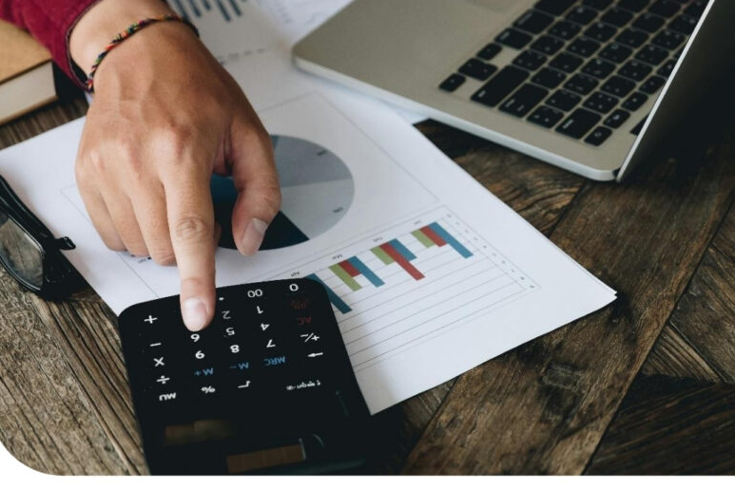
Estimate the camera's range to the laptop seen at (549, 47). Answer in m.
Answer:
0.721
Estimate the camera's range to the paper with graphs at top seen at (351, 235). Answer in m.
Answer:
0.642
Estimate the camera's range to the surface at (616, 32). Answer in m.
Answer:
0.730
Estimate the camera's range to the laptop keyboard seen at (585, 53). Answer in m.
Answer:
0.716
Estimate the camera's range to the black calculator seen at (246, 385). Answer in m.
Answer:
0.563
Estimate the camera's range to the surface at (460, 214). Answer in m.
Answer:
0.655
